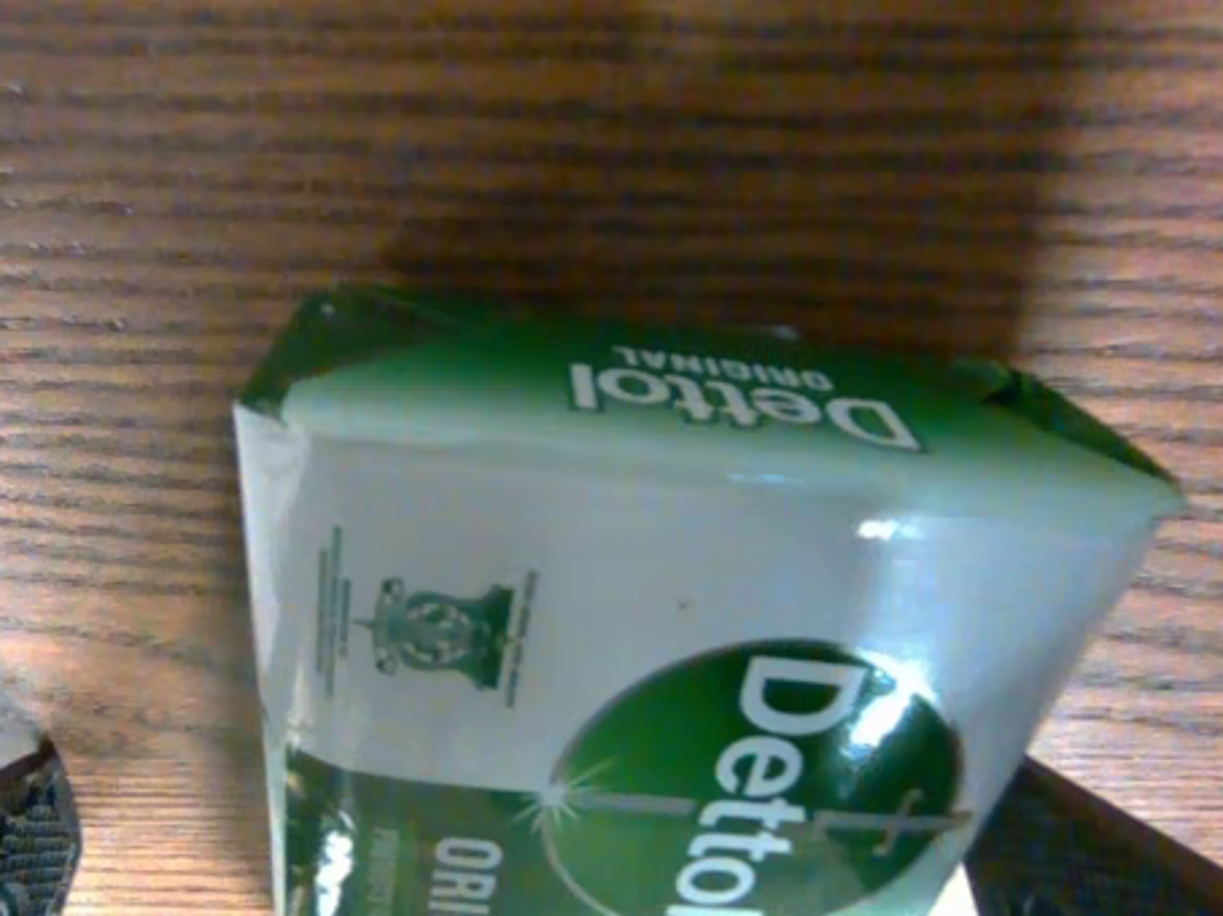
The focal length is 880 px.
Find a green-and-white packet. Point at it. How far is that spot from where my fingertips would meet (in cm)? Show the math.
Where the fingertips would meet: at (493, 803), depth ≈ 9.5 cm
Green-and-white packet: at (693, 577), depth ≈ 5.0 cm
Ahead = object depth - fingertip depth = 5.0 - 9.5 = -4.5 cm
Right of the fingertips ≈ 1.2 cm
Down from the fingertips ≈ -2.9 cm
Total distance = √(ahead² + right² + down²) = √((-4.5)² + 1.2² + (-2.9)²) = 5.5 cm
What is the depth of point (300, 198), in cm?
6.6
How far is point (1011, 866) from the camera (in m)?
0.085
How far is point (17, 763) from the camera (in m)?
0.089
